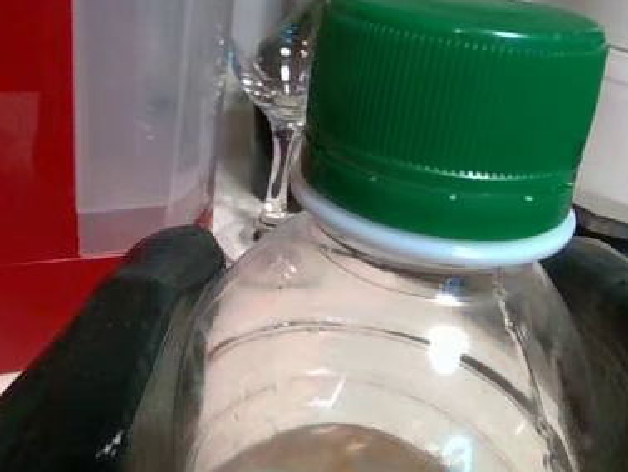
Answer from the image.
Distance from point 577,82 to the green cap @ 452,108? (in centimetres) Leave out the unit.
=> 1.2
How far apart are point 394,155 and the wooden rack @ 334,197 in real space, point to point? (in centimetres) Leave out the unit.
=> no wooden rack visible
